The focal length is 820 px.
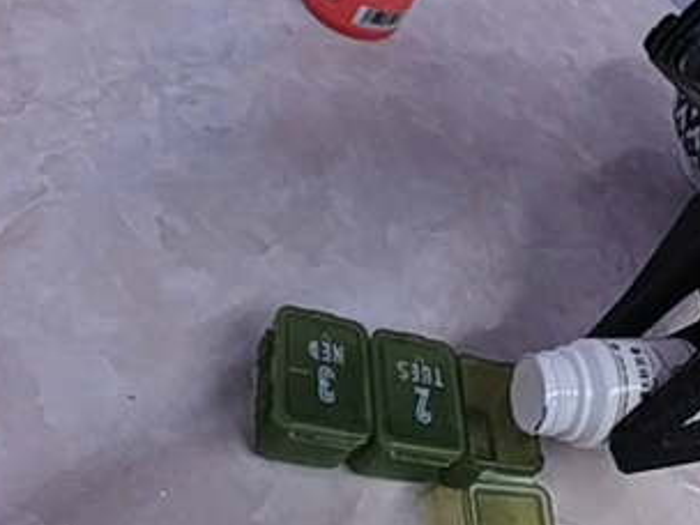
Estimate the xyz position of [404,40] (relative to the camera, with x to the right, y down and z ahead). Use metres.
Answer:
(0.027, -0.111, 0.398)

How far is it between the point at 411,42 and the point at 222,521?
26.8 cm

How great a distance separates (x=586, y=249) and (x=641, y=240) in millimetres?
43

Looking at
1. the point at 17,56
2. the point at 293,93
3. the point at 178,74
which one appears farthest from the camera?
the point at 293,93

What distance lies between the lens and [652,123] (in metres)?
0.462

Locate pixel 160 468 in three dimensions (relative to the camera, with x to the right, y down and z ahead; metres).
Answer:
(-0.051, 0.056, 0.212)

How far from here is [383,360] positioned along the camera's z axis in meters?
0.235

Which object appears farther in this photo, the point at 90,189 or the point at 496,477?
the point at 90,189

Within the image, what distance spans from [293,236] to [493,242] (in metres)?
0.089

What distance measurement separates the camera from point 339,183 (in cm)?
31.3

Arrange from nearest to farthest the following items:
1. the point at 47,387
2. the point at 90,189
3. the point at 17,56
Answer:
the point at 47,387 → the point at 90,189 → the point at 17,56

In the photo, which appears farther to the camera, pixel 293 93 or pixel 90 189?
pixel 293 93

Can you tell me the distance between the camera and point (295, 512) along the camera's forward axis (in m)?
0.221

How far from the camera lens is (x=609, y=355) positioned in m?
0.229

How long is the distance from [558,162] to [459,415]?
19.4cm

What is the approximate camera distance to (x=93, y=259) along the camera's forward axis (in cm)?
24.3

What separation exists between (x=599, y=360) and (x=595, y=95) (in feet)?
0.865

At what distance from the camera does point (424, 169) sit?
0.340m

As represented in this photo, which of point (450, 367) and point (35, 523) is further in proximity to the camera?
point (450, 367)

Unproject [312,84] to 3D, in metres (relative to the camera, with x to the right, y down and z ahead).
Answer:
(-0.017, -0.076, 0.343)

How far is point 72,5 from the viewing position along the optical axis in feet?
1.017

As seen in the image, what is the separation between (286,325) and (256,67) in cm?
14.7

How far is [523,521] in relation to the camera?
0.739 ft
